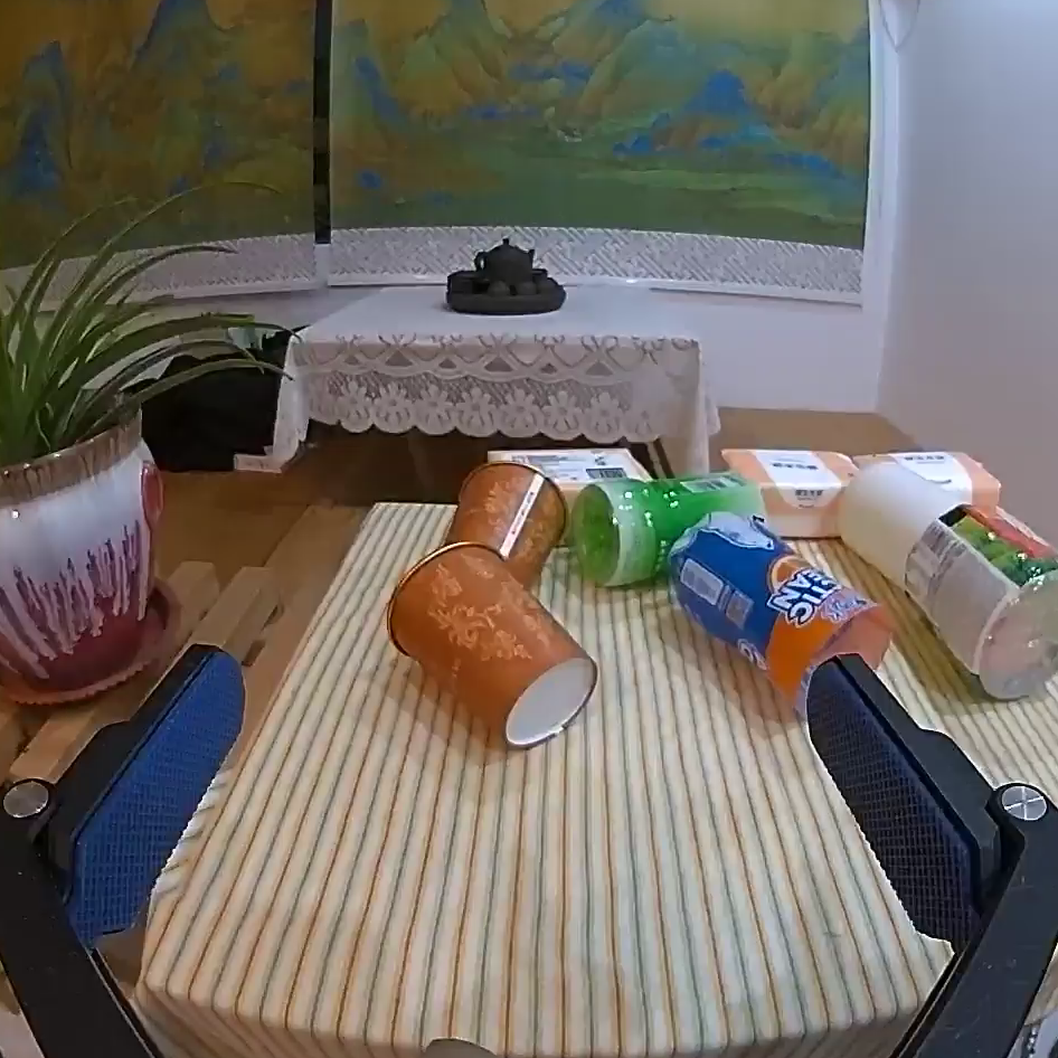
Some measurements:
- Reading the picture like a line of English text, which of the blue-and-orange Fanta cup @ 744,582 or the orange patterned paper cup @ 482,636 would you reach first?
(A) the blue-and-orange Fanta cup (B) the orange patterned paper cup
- B
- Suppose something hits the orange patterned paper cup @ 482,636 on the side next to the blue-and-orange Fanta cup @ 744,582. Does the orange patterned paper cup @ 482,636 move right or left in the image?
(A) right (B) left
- B
